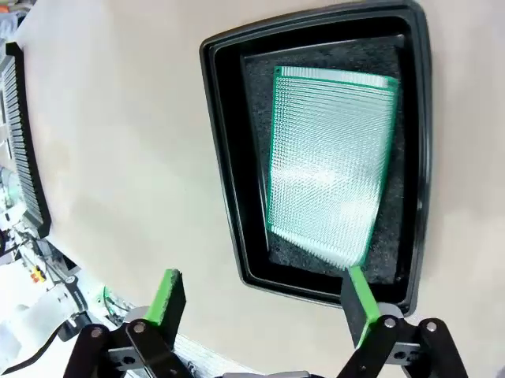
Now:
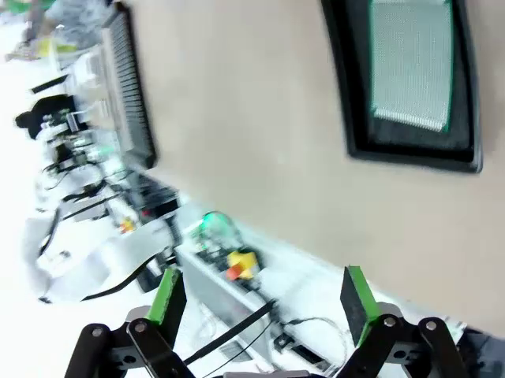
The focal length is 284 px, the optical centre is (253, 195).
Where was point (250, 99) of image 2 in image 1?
[129, 186]
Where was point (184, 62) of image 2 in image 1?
[64, 128]
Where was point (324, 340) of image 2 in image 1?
out of view
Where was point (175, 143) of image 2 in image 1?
[64, 214]
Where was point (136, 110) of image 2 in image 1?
[26, 171]
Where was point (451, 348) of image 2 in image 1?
on the gripper
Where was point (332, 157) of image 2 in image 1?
[223, 265]
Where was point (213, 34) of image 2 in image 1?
[89, 100]
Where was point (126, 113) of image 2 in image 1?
[19, 171]
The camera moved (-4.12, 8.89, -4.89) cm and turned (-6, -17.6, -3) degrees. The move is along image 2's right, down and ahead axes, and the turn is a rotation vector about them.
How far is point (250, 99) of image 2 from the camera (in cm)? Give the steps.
Match in image 1: (129, 186)
Lens distortion: too large to triangulate
Depth: about 40.1 cm
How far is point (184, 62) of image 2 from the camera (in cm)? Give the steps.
Match in image 1: (64, 128)
Lens distortion: too large to triangulate
Depth: about 49.5 cm
